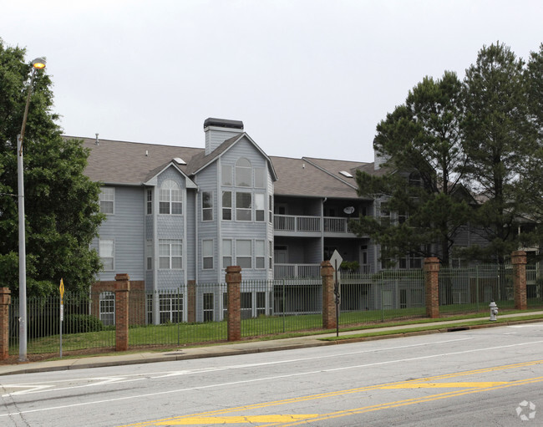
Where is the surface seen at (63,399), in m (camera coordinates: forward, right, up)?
(12.16, -3.81, -3.39)

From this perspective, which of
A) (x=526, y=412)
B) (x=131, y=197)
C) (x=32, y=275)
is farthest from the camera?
(x=131, y=197)

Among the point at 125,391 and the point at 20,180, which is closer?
the point at 125,391

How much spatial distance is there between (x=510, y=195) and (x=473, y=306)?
7352 mm

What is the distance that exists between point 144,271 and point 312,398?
28609mm

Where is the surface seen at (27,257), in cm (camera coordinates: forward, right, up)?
(2488, -911, -166)

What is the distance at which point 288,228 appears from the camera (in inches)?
1674

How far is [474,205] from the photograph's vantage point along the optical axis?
4134cm

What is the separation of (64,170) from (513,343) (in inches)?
697

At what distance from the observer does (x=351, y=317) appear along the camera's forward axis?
29250mm

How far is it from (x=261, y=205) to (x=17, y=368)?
22001 millimetres

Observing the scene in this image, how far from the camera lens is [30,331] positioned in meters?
26.2

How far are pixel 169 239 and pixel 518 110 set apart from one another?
21.2 metres

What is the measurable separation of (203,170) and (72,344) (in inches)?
652

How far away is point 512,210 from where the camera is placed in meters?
36.4

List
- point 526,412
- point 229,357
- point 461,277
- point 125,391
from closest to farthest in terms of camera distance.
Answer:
1. point 526,412
2. point 125,391
3. point 229,357
4. point 461,277

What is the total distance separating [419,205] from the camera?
36.3 meters

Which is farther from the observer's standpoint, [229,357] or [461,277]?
[461,277]

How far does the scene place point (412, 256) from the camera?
40938 millimetres

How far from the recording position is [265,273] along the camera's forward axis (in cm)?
3962

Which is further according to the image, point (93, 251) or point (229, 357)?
point (93, 251)

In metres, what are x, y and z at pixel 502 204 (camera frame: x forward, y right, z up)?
(36.38, 12.64, 0.50)

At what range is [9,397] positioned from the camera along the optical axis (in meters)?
12.9
